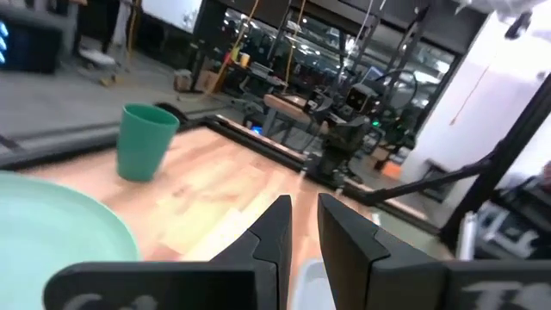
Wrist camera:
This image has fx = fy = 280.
Q1. Would a small leftward shift of the gripper, as seen by the wrist camera, take it away from or toward the teal cup?
A1. toward

Q2. If a spotlight crossed the photo starting at the left edge, would it light the teal cup before or after lighting the centre?
A2. before

